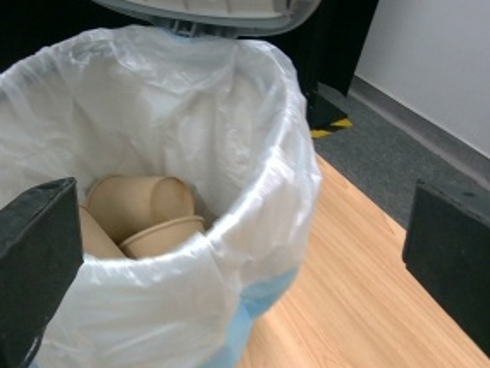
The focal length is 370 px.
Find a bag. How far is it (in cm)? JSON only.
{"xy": [134, 100], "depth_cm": 31.1}
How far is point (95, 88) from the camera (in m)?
0.300
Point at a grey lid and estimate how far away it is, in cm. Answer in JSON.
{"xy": [229, 0], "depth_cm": 24.3}
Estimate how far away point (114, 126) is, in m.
0.329
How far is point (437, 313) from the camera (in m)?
0.377
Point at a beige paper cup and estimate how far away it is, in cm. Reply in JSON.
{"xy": [133, 202], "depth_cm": 32.0}
